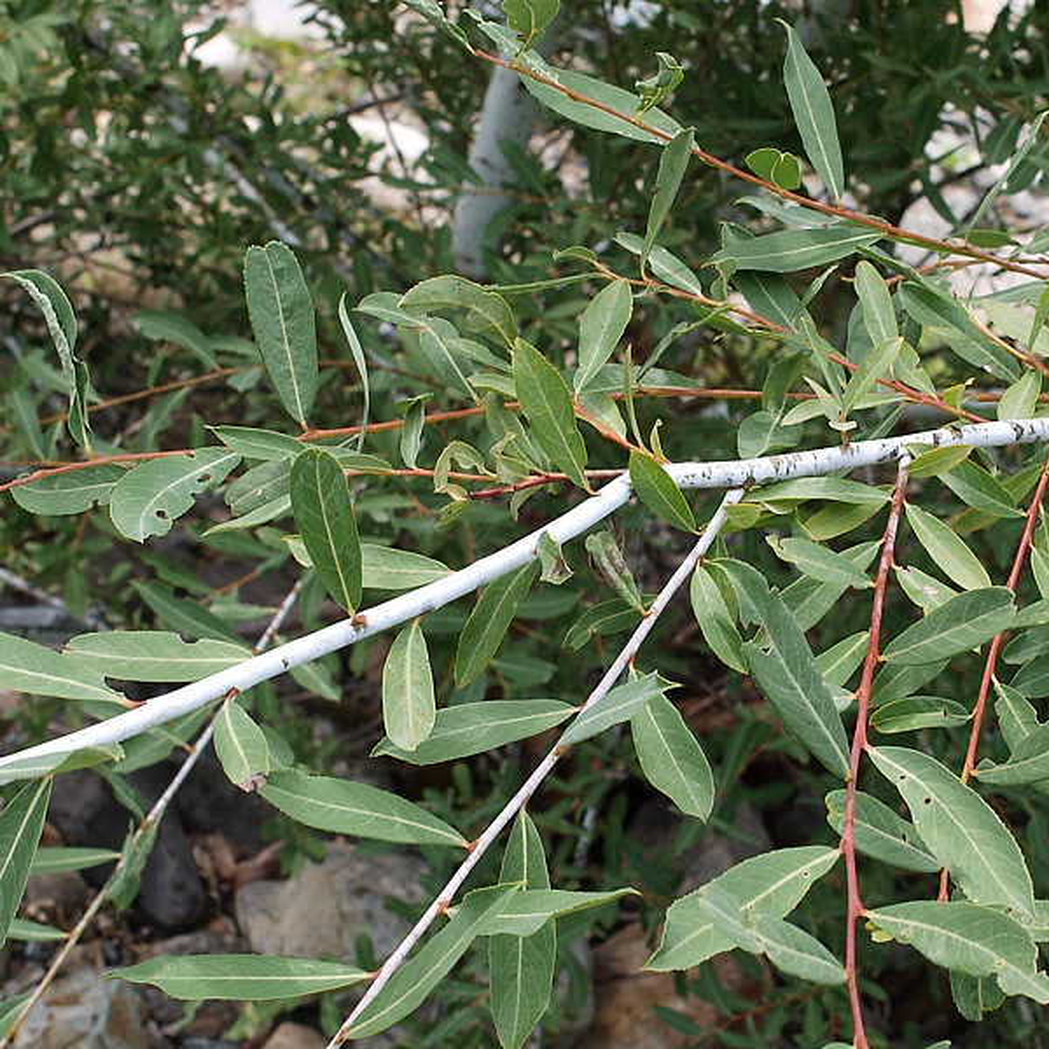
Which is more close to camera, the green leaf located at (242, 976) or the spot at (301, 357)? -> the green leaf located at (242, 976)
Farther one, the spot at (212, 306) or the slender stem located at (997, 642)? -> the spot at (212, 306)
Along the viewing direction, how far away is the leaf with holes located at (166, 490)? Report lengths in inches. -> 17.3 inches
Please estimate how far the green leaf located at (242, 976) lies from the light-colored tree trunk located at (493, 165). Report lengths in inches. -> 21.1 inches
